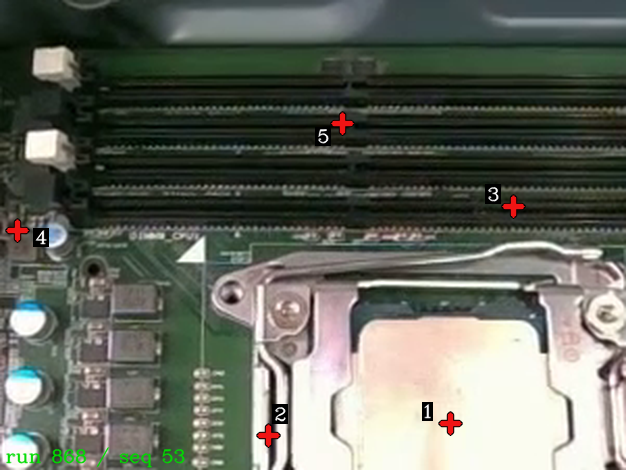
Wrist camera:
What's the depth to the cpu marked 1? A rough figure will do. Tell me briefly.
Its depth is about 17 centimetres.
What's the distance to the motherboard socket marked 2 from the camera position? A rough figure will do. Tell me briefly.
Around 18 centimetres.
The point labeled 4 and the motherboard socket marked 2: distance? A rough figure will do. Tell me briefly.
Straight line: 8 centimetres.
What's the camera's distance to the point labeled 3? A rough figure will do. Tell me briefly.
Somewhere near 20 centimetres.
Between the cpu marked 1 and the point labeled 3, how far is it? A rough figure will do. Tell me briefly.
About 5 centimetres apart.
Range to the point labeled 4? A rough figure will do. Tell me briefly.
Somewhere near 19 centimetres.
